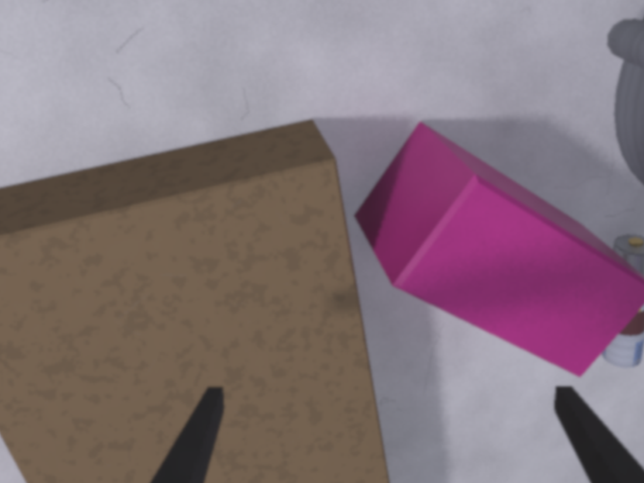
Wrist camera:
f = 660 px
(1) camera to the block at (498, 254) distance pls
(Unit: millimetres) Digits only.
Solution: 172
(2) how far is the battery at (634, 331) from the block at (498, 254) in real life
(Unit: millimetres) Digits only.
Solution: 99
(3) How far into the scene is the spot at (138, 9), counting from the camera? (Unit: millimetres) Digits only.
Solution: 167
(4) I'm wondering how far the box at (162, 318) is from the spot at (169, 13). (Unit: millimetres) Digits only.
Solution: 79
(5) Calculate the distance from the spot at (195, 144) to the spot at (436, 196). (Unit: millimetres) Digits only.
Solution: 69
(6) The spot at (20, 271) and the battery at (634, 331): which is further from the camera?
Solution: battery at (634, 331)
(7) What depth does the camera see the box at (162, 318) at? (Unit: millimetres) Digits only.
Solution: 173
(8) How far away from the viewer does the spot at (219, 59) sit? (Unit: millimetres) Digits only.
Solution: 177
